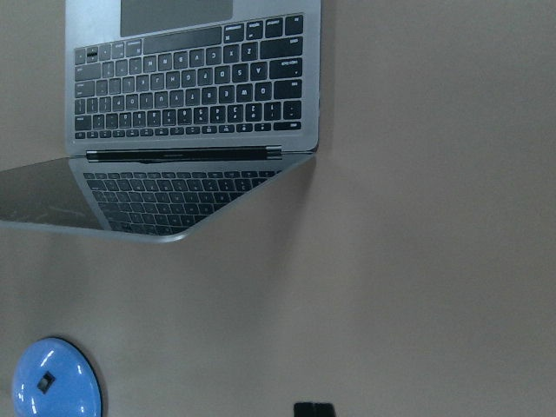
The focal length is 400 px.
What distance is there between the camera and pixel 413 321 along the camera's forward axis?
1.085 ft

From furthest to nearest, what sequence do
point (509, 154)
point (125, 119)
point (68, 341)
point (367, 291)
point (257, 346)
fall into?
point (68, 341) > point (125, 119) > point (257, 346) > point (367, 291) > point (509, 154)

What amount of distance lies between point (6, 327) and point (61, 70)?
34.3cm

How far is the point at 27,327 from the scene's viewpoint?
514 mm

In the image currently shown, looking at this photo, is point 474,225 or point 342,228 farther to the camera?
point 342,228

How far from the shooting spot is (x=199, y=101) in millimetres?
391

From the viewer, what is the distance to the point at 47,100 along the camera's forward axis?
0.486m

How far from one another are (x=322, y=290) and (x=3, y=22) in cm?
52.4

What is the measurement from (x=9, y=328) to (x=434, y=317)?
1.730 ft

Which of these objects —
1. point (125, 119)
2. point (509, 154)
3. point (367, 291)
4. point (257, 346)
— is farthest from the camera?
point (125, 119)

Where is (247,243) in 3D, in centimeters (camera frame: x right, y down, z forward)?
(-3.1, 3.5, 38.7)

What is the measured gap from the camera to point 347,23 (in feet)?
1.122

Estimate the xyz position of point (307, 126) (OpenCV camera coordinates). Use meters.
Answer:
(0.024, -0.071, 0.351)

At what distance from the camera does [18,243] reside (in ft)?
1.691

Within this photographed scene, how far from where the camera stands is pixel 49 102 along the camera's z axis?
48.5cm

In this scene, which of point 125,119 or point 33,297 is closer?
point 125,119

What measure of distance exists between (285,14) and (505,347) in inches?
12.88

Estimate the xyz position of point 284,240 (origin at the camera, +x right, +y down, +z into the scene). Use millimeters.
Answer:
(5, 31, 372)

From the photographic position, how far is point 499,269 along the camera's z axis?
305 millimetres

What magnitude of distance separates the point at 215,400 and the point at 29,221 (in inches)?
11.04

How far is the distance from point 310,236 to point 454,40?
0.644 feet

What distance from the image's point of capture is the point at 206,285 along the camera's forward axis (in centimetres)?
40.7

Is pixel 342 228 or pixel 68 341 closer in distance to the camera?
pixel 342 228
